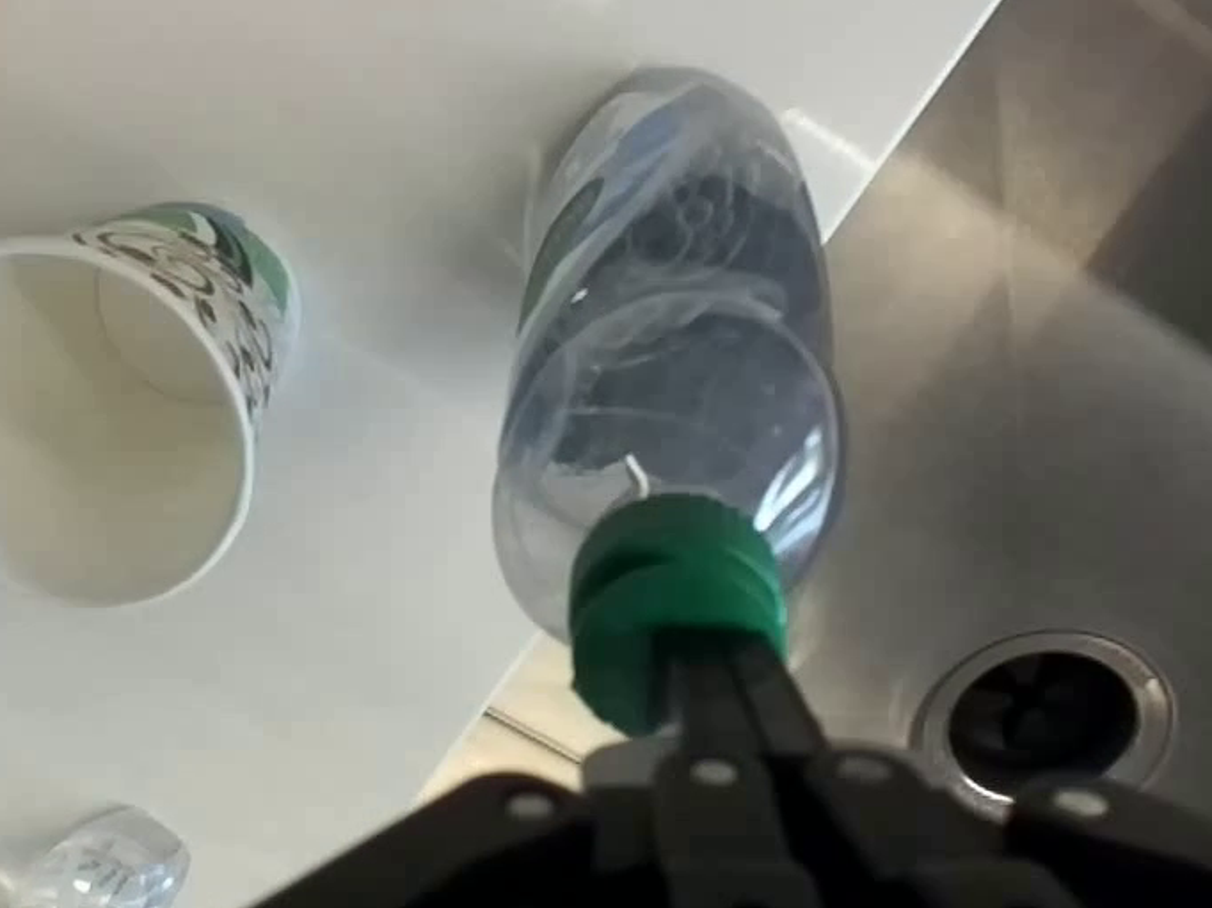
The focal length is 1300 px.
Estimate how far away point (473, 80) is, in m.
0.356
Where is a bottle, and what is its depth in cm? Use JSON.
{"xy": [102, 884], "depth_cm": 48.2}
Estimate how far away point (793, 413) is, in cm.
21.1
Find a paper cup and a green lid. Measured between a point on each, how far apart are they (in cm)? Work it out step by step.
Paper cup: at (86, 350), depth ≈ 38.0 cm
Green lid: at (679, 564), depth ≈ 17.6 cm
Gap in the image plane ≈ 15.6 cm
Depth gap = 38.0 - 17.6 = 20.4 cm
Straight-line distance = sqrt(gap in the image plane^2 + depth gap^2) = sqrt(15.6^2 + 20.4^2) = 25.7 cm
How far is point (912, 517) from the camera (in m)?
0.597
